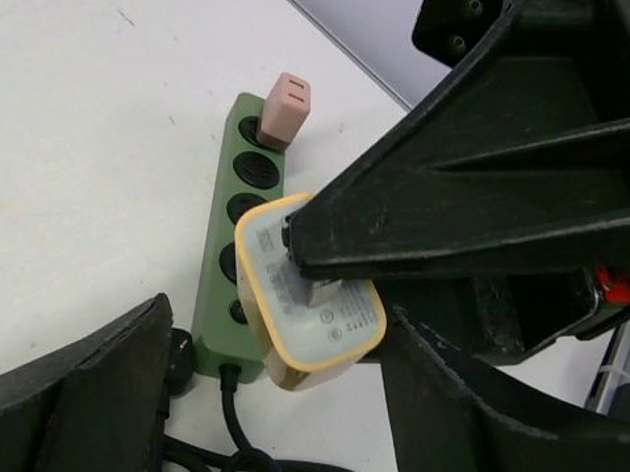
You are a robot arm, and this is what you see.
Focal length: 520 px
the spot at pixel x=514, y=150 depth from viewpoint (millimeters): 118
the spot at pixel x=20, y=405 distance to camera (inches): 2.8
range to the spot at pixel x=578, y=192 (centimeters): 11.8
